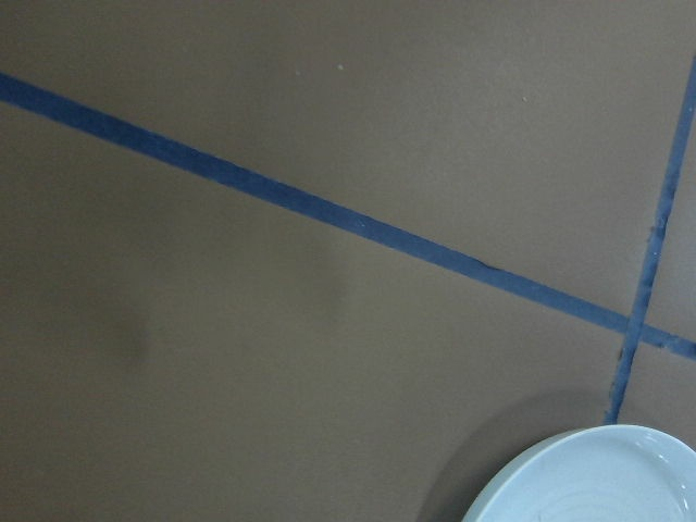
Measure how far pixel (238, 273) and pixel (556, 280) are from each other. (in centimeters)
Approximately 16 centimeters
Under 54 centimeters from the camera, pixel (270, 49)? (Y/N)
Y
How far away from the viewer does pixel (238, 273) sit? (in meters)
Approximately 0.22 meters
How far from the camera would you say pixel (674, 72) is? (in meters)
Approximately 0.28 meters
